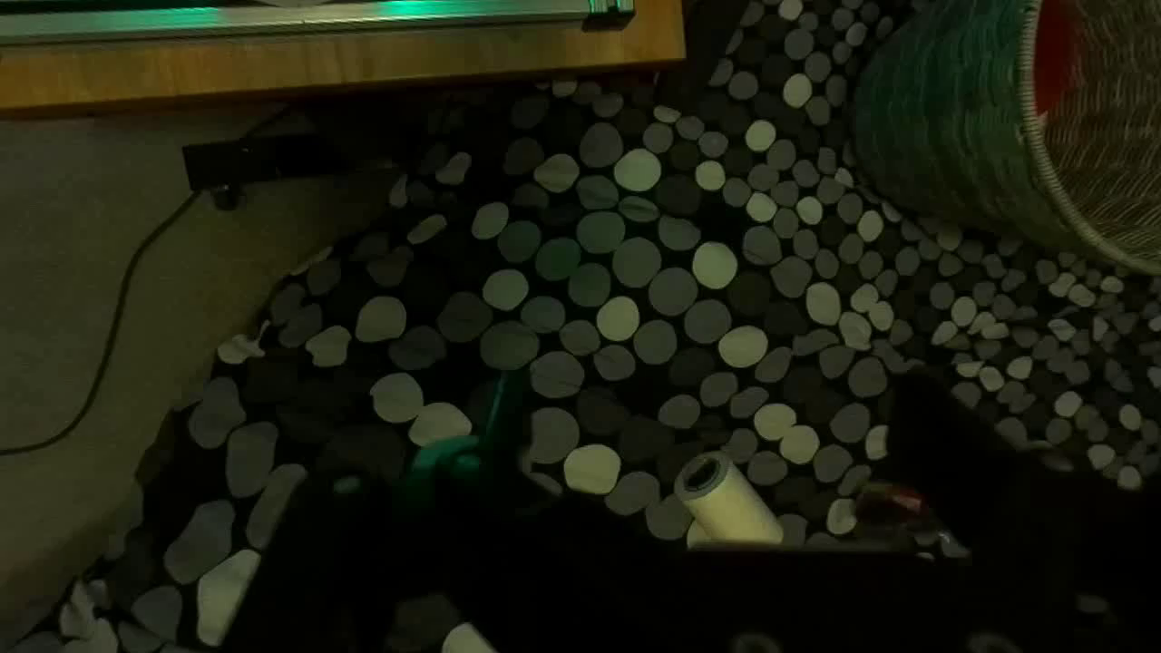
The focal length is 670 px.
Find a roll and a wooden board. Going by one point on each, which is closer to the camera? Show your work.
Roll: pixel (731, 513), depth ≈ 62.0 cm
Wooden board: pixel (62, 80), depth ≈ 49.1 cm
Comparison: 49.1 < 62.0
Closer: wooden board
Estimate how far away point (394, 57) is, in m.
0.533
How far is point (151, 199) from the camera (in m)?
1.221
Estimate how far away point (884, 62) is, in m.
0.600
